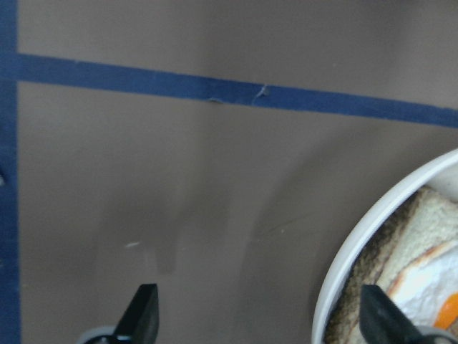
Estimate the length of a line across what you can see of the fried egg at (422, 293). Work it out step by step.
Physical size ≈ 3.9 cm
Edges: (422, 255), (422, 325)
Apparent size = 325 − 255 = 70 px
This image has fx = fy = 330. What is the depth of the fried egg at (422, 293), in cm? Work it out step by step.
Distance from the camera = focal length × physical size ÷ apparent size = 330 × 3.9 ÷ 70 = 18.4 cm
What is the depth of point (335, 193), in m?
0.175
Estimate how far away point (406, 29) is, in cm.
15.7
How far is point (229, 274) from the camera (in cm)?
17.4
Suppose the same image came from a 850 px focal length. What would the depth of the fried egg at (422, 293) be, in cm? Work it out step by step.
Distance from the camera = focal length × physical size ÷ apparent size = 850 × 3.9 ÷ 70 = 47.4 cm
